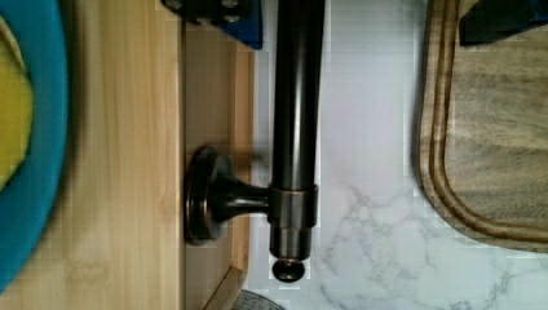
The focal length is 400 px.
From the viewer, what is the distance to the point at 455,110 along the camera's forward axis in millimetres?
241

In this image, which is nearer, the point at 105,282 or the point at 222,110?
the point at 105,282

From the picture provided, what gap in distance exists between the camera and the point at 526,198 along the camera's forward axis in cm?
24.2

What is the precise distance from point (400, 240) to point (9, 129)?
234 mm

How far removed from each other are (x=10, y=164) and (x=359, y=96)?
19.5cm

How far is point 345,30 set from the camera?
0.257 metres

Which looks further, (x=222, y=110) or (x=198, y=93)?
(x=222, y=110)

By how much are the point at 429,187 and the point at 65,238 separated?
7.91 inches

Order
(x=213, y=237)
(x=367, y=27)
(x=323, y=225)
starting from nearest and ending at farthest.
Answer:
1. (x=213, y=237)
2. (x=367, y=27)
3. (x=323, y=225)

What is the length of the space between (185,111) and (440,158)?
16.2 centimetres

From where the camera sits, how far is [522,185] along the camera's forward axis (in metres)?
0.241

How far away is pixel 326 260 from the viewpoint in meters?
0.287

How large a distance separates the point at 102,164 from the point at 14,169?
0.031 metres

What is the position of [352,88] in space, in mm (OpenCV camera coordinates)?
(48, -41, 263)

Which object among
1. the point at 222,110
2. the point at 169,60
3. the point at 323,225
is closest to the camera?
the point at 169,60

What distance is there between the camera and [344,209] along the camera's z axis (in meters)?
0.278

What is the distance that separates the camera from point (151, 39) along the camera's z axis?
146mm

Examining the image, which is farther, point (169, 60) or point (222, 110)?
point (222, 110)

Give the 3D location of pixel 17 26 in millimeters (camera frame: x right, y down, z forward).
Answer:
(-93, -44, 142)

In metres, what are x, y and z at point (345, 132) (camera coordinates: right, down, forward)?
(0.044, -0.012, 0.269)

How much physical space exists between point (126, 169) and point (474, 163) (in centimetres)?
19.9

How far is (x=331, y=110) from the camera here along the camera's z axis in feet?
0.878

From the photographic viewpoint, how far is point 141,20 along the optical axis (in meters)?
0.145
